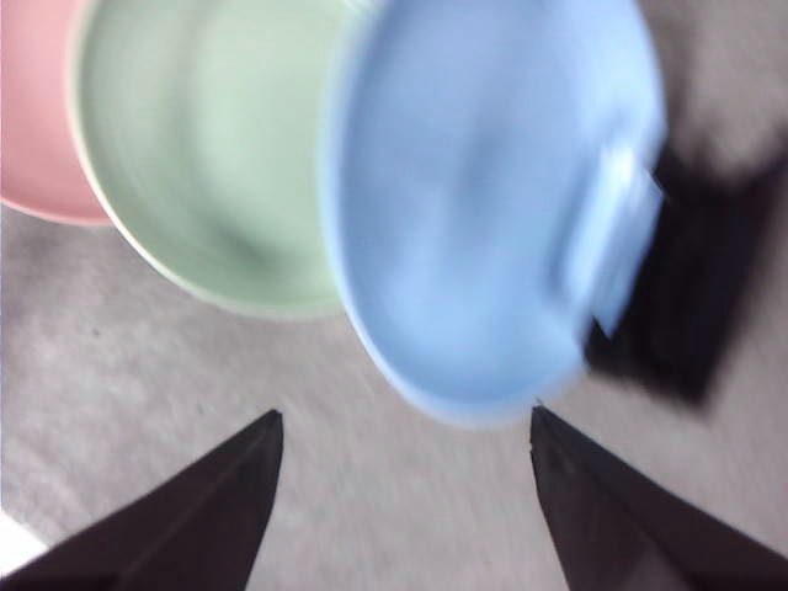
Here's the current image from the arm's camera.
Query: I'm trying to aim at the pink plate @ 44,184 — tell me the sideways and up/down shift. Measure in inches.
Result: Left by 8.7 inches, up by 0.4 inches.
Query: For the TCP to reach the green plate @ 198,92, what translation is needed in the TCP frame? Measure in inches.
Result: Left by 4.1 inches, up by 2.6 inches, forward by 7.8 inches.
Query: In the image from the wrist camera, what shift lines the gripper up on the blue plate @ 496,129? Measure in inches.
Result: Right by 1.6 inches, up by 2.0 inches.
Query: How far ahead of the fingertips is the pink plate @ 44,184, measured along the gripper's pointing direction? Measure in inches.
Result: Approximately 9.4 inches.
Query: Compute the distance along the gripper's forward axis from the finger tips to the blue plate @ 496,129. Measure in inches.
Result: Approximately 6.2 inches.
